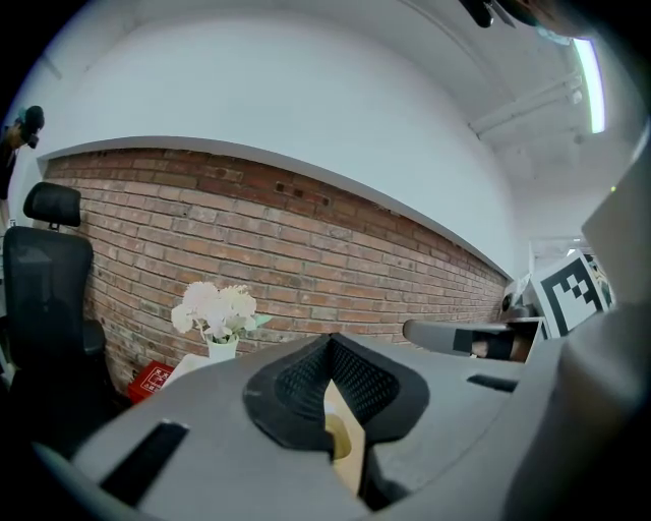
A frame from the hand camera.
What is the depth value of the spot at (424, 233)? 83.5 cm
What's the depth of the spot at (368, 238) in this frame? 70.8 cm
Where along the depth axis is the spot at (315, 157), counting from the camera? 47.2 cm
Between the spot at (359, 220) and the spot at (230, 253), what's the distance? 56.6 cm
